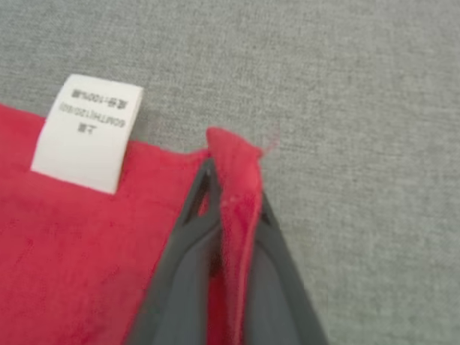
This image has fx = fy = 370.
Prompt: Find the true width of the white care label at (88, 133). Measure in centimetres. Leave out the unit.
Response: 2.4

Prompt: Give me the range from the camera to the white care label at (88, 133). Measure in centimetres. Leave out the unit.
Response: 9.9

